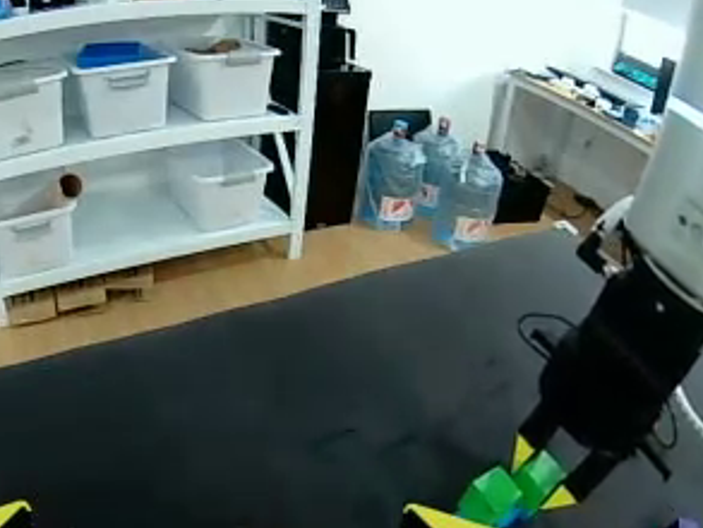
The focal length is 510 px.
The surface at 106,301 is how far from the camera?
Approximately 1.59 m.
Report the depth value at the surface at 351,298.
Approximately 0.57 m.
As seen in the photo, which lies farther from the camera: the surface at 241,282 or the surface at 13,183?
The surface at 241,282.
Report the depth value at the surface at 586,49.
Approximately 2.88 m.
